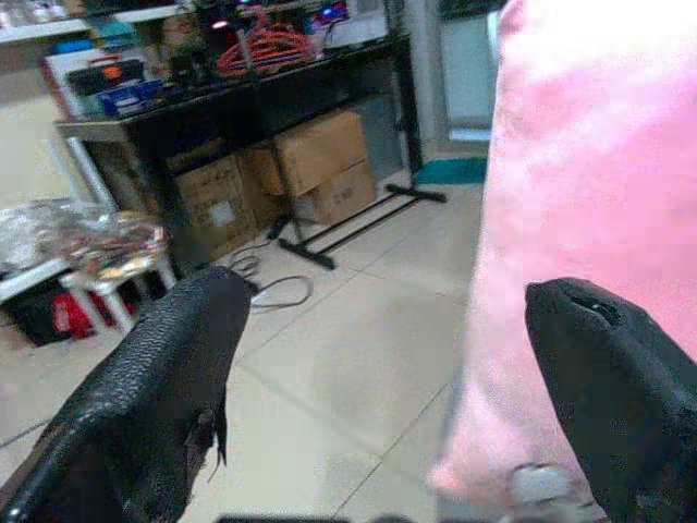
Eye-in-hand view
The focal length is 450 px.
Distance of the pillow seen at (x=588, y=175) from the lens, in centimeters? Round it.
roughly 24 centimeters
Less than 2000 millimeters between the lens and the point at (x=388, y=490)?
yes
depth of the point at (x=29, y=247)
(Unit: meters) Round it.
roughly 1.49 meters
